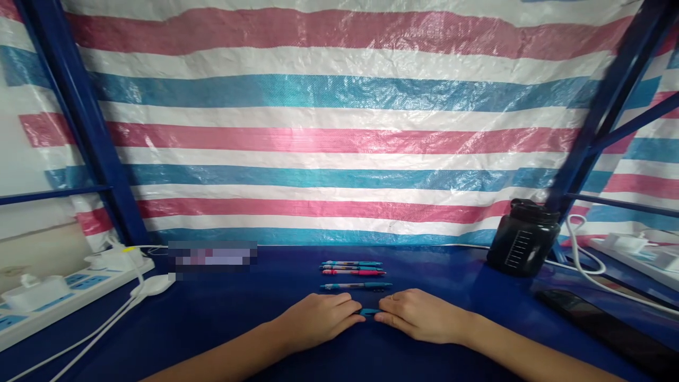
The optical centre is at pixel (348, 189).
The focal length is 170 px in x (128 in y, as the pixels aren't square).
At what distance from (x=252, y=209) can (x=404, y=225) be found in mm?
479

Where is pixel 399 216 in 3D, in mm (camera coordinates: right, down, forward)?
(155, 111, 519)

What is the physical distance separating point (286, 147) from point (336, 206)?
0.860ft

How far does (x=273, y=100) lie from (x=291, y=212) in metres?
0.395

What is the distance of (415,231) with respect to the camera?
0.517m

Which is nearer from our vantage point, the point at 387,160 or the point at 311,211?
the point at 387,160

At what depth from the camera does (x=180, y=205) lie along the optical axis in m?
0.521

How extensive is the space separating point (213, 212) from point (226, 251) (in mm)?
192

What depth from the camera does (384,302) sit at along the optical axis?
0.273 meters

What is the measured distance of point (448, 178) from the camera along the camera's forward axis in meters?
0.479

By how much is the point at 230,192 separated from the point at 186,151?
18.1 centimetres

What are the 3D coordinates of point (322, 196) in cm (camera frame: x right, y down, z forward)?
(-8.2, 2.9, 51.8)

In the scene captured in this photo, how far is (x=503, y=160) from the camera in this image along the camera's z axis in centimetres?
43.3

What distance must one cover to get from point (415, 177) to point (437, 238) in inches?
10.44

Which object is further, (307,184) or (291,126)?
(307,184)

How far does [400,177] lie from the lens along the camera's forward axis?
0.489 metres

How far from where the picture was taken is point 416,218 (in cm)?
50.3

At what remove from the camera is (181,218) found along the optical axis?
0.532 meters

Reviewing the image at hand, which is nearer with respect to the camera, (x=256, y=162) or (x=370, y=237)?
(x=256, y=162)

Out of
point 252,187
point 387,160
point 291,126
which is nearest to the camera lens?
point 291,126

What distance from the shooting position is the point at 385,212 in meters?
0.529

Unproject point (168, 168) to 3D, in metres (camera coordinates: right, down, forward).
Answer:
(-0.509, -0.075, 0.477)

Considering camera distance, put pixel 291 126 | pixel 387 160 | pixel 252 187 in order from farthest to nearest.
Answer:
pixel 252 187 > pixel 387 160 > pixel 291 126
